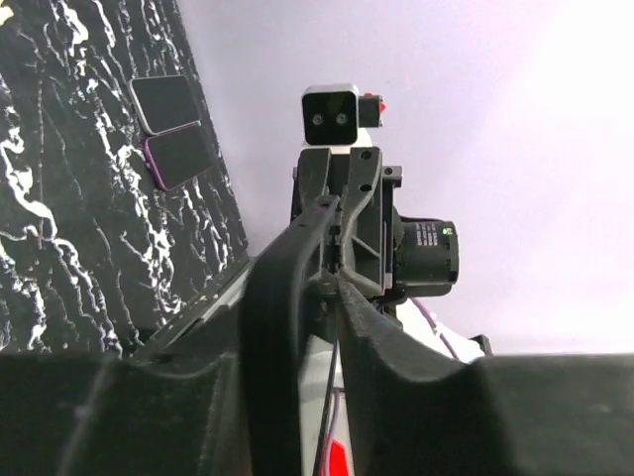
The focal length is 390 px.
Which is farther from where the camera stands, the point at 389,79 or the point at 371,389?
the point at 389,79

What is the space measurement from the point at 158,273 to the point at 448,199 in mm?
475

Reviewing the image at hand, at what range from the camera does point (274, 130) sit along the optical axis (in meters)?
0.687

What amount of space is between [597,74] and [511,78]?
0.113 meters

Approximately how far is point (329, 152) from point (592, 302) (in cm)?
66.0

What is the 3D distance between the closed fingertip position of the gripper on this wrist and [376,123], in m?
0.184

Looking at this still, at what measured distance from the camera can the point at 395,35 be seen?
1.946 ft

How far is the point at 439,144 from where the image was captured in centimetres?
63.2

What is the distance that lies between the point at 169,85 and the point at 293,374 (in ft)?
1.887

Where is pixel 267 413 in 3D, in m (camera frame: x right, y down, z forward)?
(-0.010, 0.041, 0.092)

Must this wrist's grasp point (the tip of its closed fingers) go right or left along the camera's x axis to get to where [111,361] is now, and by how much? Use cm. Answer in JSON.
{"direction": "left", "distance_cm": 1.8}

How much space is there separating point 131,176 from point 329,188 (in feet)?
0.985

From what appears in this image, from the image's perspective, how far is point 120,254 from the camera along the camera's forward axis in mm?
422

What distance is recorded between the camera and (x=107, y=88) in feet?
1.455

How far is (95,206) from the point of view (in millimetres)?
399

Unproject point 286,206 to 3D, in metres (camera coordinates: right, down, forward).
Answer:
(-0.043, -0.065, 0.738)

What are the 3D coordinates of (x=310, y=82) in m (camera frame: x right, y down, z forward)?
(0.001, -0.265, 0.647)

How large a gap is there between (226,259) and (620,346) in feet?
2.384

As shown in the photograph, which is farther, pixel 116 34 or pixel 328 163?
pixel 116 34

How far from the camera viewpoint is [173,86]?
57.7 centimetres

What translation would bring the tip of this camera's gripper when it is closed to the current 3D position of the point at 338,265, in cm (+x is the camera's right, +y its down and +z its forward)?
(1.5, -0.7, 3.1)

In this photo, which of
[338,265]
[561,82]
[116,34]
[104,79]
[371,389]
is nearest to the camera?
[371,389]

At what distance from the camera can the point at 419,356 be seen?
0.252ft

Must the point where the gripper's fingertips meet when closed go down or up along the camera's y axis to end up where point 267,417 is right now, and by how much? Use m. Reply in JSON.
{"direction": "down", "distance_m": 0.024}

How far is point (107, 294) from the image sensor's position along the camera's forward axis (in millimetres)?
396

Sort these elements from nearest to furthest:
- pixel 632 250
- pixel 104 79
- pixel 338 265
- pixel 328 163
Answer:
pixel 338 265 → pixel 328 163 → pixel 104 79 → pixel 632 250
